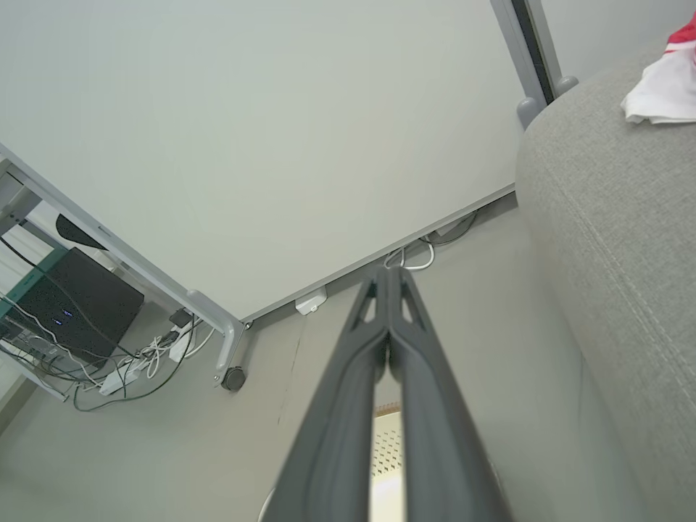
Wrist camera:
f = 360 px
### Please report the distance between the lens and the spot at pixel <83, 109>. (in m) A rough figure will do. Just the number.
0.72

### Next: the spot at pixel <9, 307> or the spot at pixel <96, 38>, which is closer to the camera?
spot at pixel <96, 38>

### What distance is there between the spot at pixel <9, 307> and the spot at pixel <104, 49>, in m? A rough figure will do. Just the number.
1.39

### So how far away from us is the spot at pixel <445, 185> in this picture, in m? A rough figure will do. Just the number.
0.76

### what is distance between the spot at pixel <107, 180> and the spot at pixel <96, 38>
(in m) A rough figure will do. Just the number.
0.29

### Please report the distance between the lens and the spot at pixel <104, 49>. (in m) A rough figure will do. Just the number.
0.65

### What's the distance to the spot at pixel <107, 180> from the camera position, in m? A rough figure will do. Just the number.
0.82

